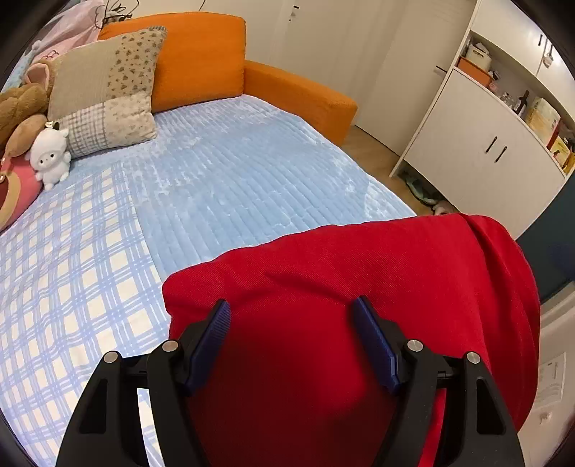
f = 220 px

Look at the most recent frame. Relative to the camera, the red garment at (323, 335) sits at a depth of 0.10 metres.
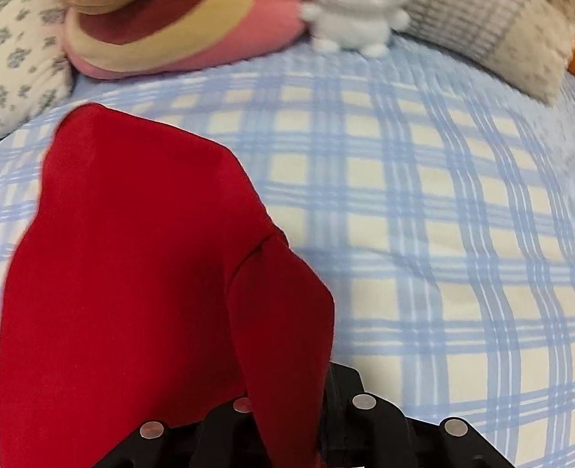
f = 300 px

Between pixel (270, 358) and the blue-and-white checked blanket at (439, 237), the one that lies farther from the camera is the blue-and-white checked blanket at (439, 237).
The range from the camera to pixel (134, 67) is 0.26 metres.
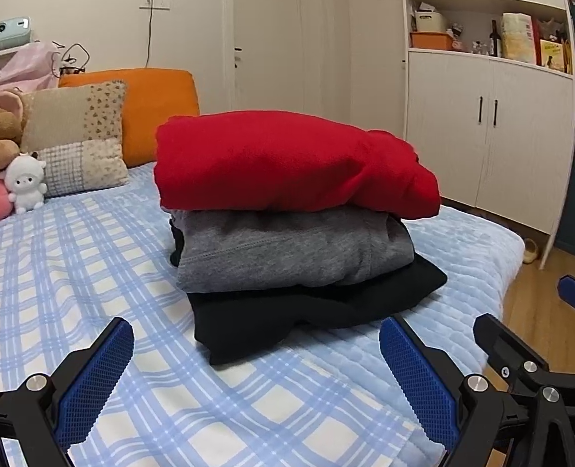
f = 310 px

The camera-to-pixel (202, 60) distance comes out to 1.42 metres.
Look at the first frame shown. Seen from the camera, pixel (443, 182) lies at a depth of 1.14 metres.
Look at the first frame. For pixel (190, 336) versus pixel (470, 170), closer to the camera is pixel (190, 336).
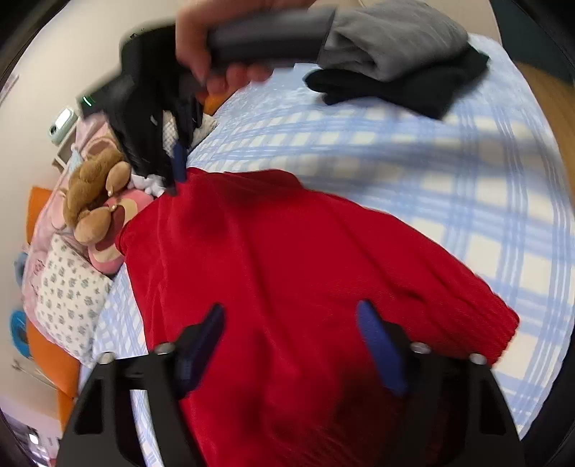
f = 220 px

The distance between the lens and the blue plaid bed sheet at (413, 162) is 0.17 metres.
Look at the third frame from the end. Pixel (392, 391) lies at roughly 0.14 metres from the camera.
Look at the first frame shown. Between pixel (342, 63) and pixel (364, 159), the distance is 0.91 metres.
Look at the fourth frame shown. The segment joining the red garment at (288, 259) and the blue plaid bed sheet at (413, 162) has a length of 0.14 metres.
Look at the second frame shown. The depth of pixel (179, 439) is 0.07 metres.
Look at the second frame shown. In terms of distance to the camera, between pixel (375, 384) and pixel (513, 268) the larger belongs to pixel (513, 268).
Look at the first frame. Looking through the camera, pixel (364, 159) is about 1.49 metres away.
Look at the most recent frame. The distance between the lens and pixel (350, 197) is 0.19 metres.
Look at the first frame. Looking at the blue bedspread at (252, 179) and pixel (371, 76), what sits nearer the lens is the blue bedspread at (252, 179).
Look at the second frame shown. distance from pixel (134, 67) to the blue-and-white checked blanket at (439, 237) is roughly 0.33 metres
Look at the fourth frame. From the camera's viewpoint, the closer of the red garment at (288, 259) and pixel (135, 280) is the red garment at (288, 259).
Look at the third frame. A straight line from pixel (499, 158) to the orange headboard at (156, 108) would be 1.57 metres long.
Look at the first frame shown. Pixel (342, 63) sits 1.33 metres from the camera.
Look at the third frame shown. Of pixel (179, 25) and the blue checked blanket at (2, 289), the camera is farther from pixel (179, 25).
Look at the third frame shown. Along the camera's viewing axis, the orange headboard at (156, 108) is 1.02 metres out.
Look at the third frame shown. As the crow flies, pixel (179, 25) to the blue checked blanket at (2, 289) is 1.49 metres.
